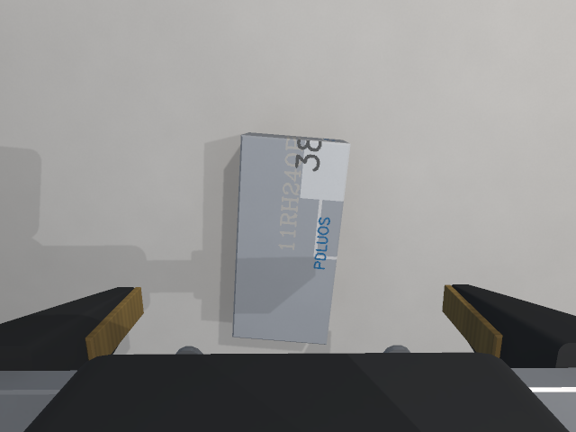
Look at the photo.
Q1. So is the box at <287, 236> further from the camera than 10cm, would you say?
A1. Yes

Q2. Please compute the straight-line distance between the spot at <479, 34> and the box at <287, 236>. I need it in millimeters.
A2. Roughly 127mm

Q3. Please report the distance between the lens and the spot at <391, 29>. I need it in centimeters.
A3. Roughly 16.7cm

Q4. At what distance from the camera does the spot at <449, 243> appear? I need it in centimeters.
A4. Roughly 19.3cm

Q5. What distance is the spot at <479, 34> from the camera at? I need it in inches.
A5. Roughly 6.6in

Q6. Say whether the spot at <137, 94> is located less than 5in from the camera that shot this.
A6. No

